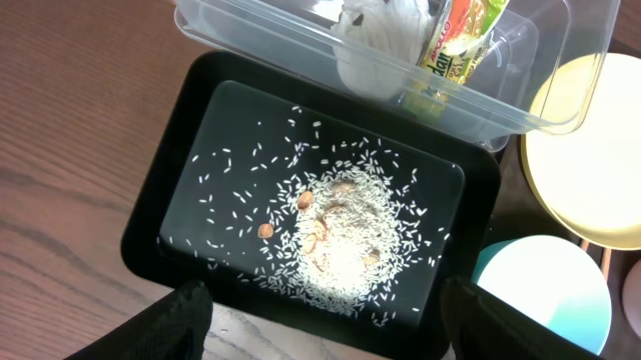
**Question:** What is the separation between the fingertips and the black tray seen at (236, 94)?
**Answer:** 23.9 cm

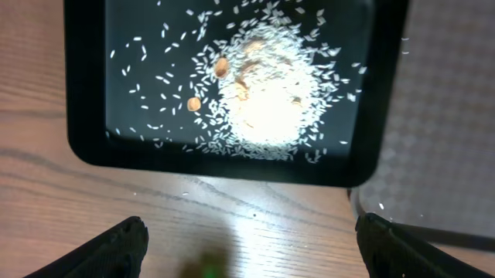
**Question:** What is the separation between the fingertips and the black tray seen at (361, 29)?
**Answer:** 22.6 cm

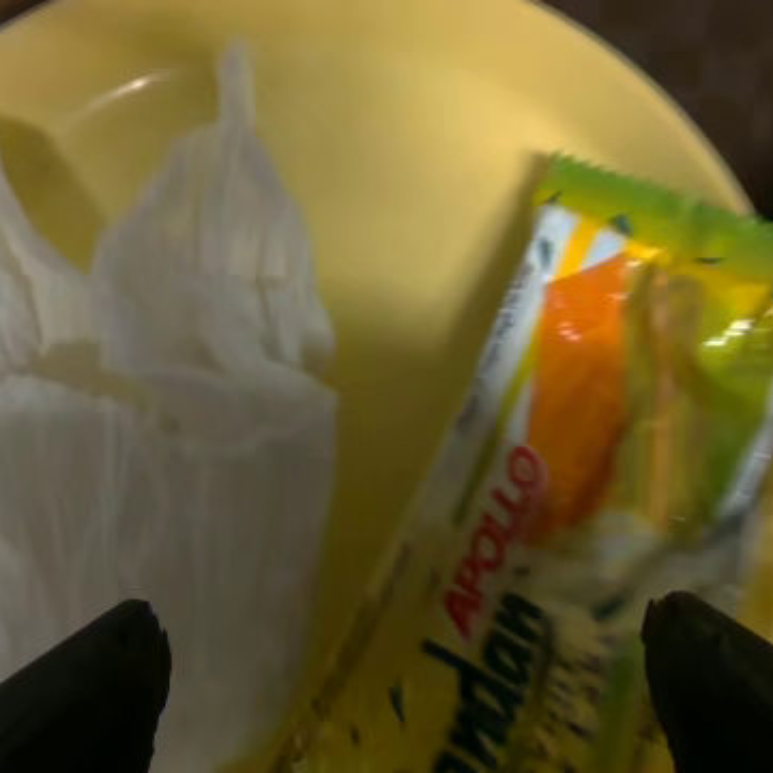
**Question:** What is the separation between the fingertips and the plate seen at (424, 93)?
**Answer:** 10.5 cm

